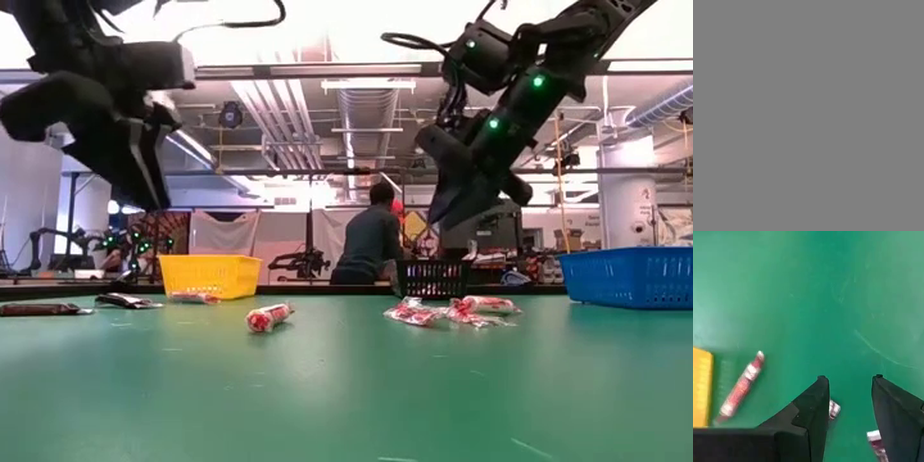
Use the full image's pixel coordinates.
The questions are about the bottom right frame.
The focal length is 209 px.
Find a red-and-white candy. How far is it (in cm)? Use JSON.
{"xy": [742, 387], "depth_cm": 21.9}
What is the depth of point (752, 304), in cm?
23.8
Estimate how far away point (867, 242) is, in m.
0.208
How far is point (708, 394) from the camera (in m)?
0.235
